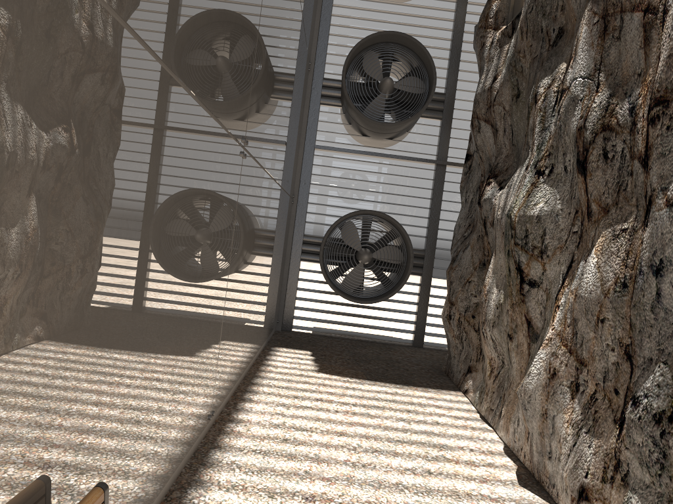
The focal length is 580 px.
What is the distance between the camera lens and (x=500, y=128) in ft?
25.2

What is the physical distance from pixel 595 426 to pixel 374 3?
9.44 meters

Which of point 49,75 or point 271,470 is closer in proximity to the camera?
point 49,75

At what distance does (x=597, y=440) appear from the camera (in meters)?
4.05

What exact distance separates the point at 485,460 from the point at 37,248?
4.68 metres

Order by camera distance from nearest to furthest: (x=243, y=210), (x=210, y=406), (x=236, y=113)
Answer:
(x=236, y=113) < (x=210, y=406) < (x=243, y=210)

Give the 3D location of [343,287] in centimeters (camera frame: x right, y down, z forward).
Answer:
(12, 62, 1025)

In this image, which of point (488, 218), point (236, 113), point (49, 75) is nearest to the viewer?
point (49, 75)

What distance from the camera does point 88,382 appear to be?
2258 millimetres

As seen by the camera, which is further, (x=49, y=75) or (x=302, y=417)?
(x=302, y=417)

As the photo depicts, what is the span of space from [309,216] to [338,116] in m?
2.02

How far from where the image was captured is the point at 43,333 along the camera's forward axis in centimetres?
184

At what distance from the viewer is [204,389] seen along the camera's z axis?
461 cm

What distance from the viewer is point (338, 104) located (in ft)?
36.8

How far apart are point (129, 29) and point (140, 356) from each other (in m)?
1.53

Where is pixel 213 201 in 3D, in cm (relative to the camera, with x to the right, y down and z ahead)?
(-86, -35, 409)

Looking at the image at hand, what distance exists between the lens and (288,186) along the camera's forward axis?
9.70 meters

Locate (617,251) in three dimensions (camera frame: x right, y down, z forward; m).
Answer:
(1.99, -0.01, 4.13)

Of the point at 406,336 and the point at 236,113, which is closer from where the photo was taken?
the point at 236,113

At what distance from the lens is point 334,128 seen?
11.3m

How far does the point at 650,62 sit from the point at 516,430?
3450 millimetres

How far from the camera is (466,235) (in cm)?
892

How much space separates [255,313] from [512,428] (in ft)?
11.0
